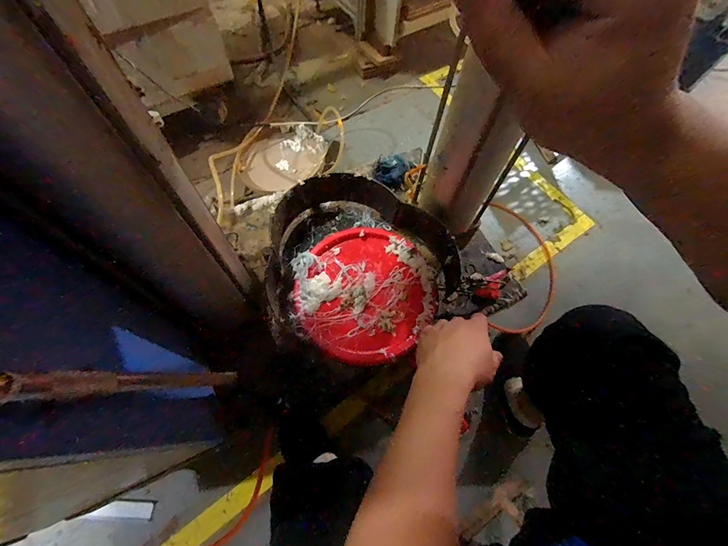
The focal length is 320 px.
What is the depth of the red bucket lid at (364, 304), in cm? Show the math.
Endpoints: (290, 296), (437, 296)
Physical size ≈ 31.5 cm
Apparent size = 437 − 290 = 147 px
Depth = focal length × physical size ÷ apparent size = 320 × 31.5 ÷ 147 = 68.6 cm
